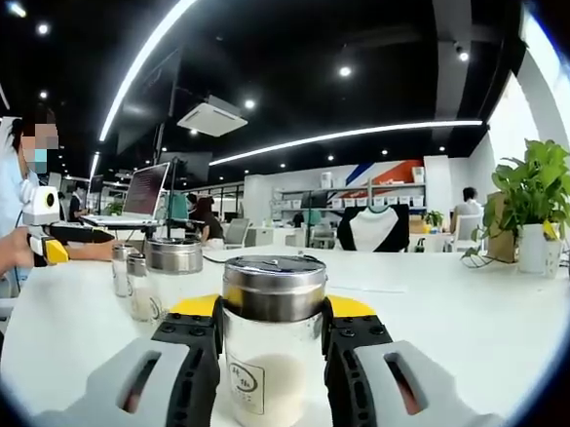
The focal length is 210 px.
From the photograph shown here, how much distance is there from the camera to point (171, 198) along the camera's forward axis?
1729mm

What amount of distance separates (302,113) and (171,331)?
406.6 cm

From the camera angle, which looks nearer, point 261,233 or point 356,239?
point 356,239

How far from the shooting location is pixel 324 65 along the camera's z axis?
90.09 inches

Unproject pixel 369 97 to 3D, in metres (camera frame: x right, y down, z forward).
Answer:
(1.475, -1.936, 2.887)

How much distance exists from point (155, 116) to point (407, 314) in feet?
3.08

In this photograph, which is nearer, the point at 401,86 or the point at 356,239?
the point at 356,239

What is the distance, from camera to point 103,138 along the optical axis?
303.8cm

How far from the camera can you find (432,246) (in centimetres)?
206.6

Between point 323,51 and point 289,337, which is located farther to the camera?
point 323,51

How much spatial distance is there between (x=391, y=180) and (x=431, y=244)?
113.74 inches

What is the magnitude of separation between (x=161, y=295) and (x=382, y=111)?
414.4 cm

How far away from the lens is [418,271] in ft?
1.65

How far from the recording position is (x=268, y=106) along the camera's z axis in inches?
133.96

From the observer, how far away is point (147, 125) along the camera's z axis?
0.64 meters

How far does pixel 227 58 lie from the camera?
2146 mm

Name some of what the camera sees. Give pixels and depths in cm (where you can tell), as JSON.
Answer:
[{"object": "table", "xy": [470, 323]}, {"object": "bottle", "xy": [273, 337], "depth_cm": 8.4}]

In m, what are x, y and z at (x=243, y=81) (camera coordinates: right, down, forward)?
(-0.626, -2.052, 2.676)
